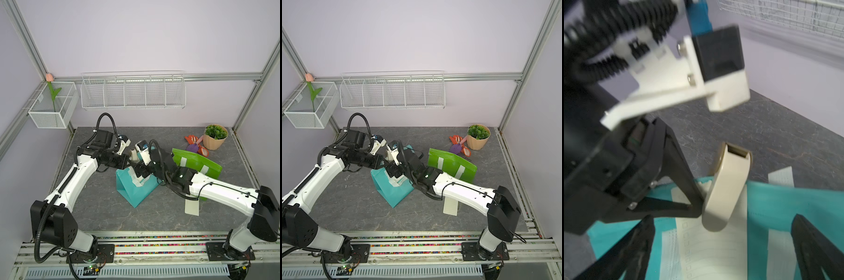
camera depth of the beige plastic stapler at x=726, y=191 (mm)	125
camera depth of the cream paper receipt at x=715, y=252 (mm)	144
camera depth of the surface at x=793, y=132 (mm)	454
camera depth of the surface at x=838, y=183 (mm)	350
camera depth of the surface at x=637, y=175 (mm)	85
